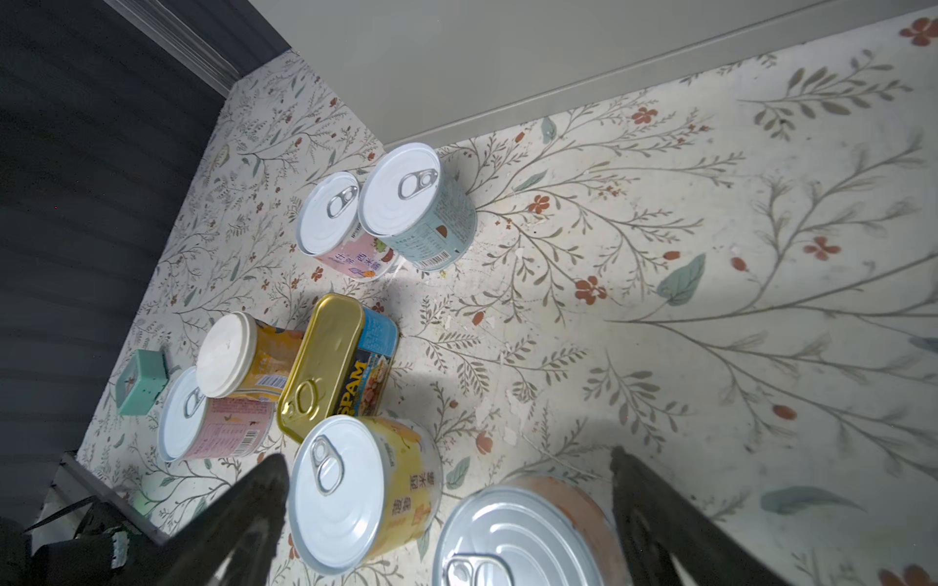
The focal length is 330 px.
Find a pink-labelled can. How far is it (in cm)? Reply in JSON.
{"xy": [206, 428], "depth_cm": 27.5}
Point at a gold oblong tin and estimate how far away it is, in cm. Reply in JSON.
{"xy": [337, 322], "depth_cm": 25.0}
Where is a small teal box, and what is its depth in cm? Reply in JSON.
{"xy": [141, 381], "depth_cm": 42.2}
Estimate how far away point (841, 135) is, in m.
0.175
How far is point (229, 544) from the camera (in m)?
0.070
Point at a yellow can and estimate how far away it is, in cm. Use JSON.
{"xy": [366, 479], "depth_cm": 18.1}
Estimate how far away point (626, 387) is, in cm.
18.7
